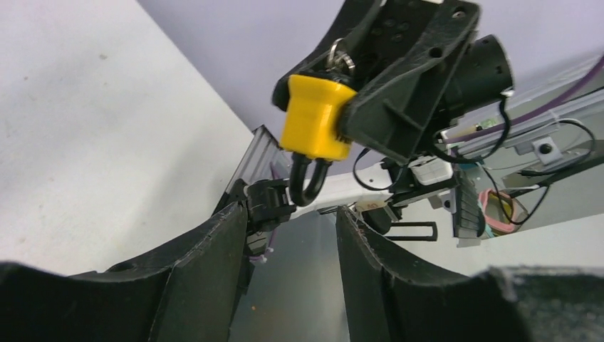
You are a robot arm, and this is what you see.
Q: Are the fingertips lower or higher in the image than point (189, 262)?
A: higher
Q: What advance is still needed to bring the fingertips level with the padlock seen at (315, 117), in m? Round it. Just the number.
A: 0.02
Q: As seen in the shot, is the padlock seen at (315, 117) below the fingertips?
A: no
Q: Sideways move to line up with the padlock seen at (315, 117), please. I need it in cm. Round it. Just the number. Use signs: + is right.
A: 1
